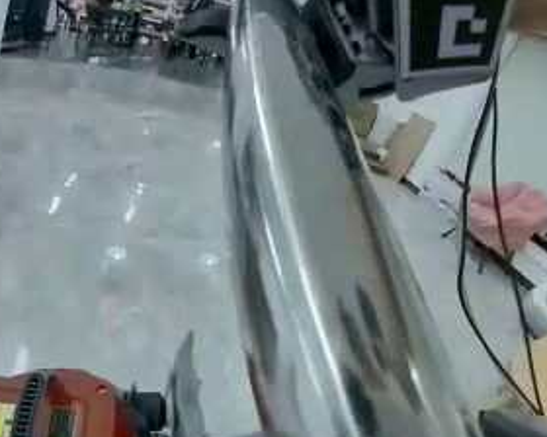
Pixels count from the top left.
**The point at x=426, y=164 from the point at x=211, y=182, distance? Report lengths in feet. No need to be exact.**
9 ft.

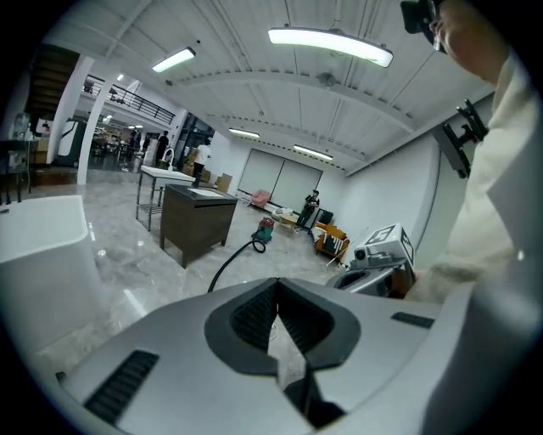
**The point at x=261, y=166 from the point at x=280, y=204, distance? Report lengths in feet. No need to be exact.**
6 ft.

